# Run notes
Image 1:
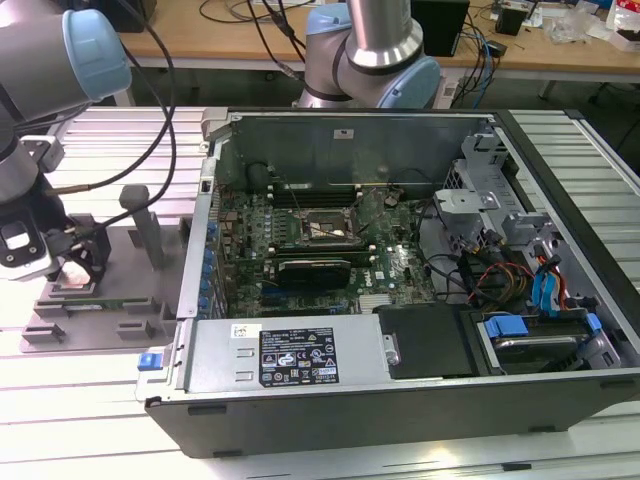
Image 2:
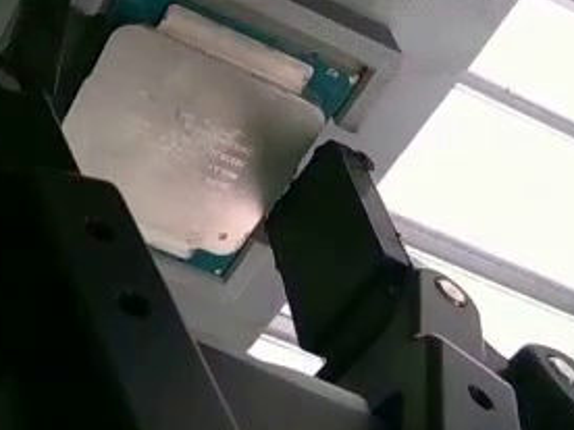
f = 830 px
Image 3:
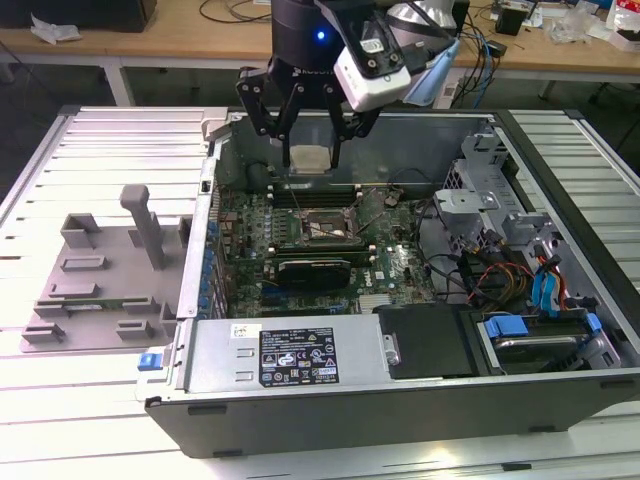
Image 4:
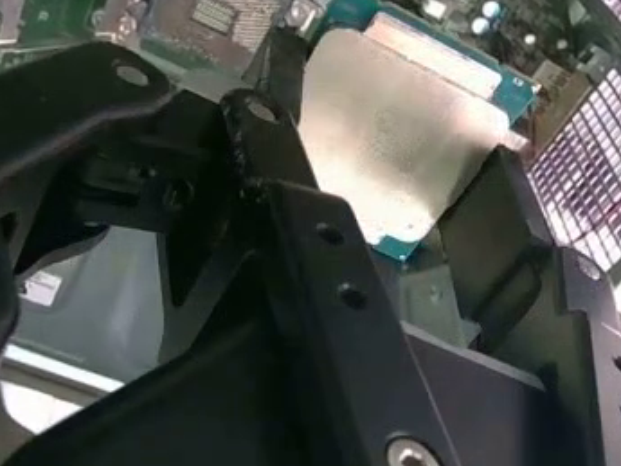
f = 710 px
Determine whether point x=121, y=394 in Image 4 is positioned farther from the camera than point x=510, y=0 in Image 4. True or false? false
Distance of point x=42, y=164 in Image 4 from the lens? About 8.5cm.
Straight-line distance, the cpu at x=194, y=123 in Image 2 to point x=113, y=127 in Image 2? Somewhere around 1.5cm.
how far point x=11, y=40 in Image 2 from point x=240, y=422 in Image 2 7.2cm or so.
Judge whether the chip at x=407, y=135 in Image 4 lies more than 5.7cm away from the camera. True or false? true
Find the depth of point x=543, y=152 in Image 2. Looks like 18.8cm.
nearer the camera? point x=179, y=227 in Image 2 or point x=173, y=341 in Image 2 Point x=173, y=341 in Image 2, it seems.
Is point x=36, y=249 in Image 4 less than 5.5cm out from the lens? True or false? false
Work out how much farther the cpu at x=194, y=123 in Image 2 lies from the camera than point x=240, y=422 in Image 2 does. Approximately 6.8cm.
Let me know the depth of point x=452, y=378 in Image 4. 8.7cm.
